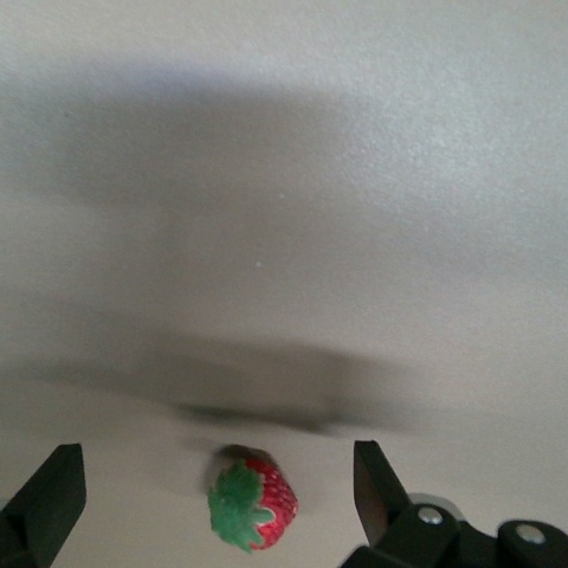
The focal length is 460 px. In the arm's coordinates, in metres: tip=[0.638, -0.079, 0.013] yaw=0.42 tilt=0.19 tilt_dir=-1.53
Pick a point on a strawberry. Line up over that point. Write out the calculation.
Strawberry: at (251, 497)
Going straight down, the gripper lands at: (226, 421)
Gap right in the picture ≈ 0.011 m
Gap up in the picture ≈ -0.019 m
Picture right, in the arm's axes = (cos(yaw), sin(yaw)) = (cos(0.42), sin(0.42)) = (0.913, 0.408)
Picture up, in the arm's axes = (-sin(yaw), cos(yaw)) = (-0.408, 0.913)
Move = gap right · picture right + gap up · picture up = 0.011 · (0.913, 0.408) + (-0.019) · (-0.408, 0.913) = (0.018, -0.013) m
Goal = tip + move = (0.638, -0.079) + (0.018, -0.013) = (0.656, -0.092) m
Distance to move = √(0.018² + (-0.013)²) = 0.022 m
Lined up before the move (within 0.02 m)? 0.022 ≥ 0.02, so no
